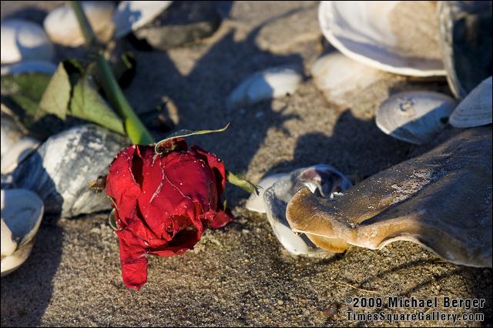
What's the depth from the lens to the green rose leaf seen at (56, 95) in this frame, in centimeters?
Around 44 cm.

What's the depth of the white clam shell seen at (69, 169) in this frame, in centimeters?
Around 41 cm.

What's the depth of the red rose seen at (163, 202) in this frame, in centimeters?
Around 33 cm.

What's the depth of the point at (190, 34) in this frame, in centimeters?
Around 54 cm.

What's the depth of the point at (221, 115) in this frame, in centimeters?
Around 49 cm.

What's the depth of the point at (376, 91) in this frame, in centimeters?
Around 47 cm.

